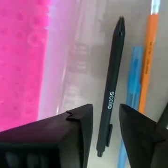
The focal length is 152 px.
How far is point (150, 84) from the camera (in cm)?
14.0
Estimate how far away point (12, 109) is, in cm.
17.9
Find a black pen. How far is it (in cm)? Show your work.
Location: (111, 86)
Edge pixels: (101, 156), (122, 16)
Apparent size = √((122 - 101)² + (156 - 16)²) = 142 px
Actual size ≈ 14.1 cm
Distance = focal length × actual size / apparent size = 152 × 14.1 / 142 = 15.1 cm
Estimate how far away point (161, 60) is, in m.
0.131
